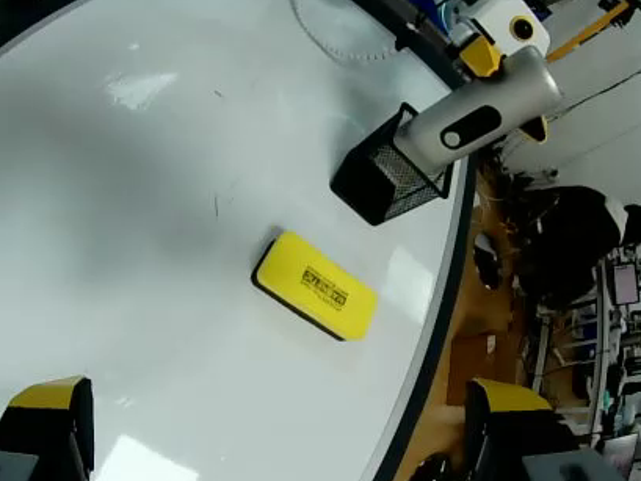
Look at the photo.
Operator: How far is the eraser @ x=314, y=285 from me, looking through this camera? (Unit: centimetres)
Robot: Roughly 27.0cm.
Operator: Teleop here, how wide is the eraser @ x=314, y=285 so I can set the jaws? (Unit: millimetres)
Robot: It's about 55mm across.
